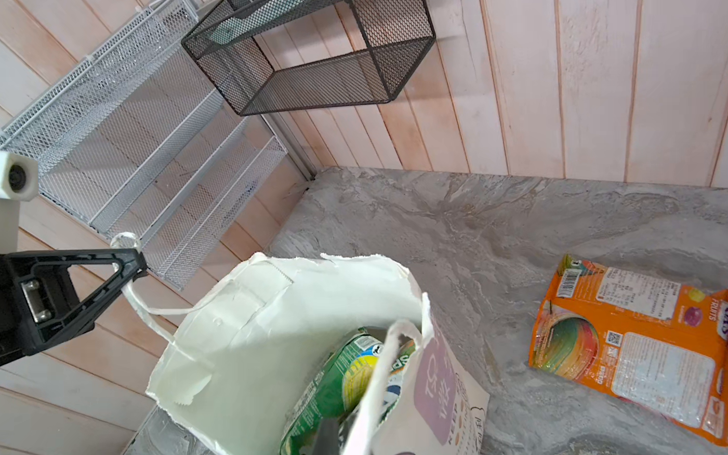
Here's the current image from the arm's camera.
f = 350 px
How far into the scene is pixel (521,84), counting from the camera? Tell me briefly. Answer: About 48.3 centimeters from the camera.
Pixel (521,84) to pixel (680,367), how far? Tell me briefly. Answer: 34.1 centimeters
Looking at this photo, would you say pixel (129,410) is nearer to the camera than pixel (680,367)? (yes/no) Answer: no
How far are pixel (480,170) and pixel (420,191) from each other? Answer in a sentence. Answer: I get 11.0 centimeters.
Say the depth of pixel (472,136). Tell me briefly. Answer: Close to 58.7 centimeters.
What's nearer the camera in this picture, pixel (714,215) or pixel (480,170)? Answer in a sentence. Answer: It looks like pixel (714,215) is nearer.
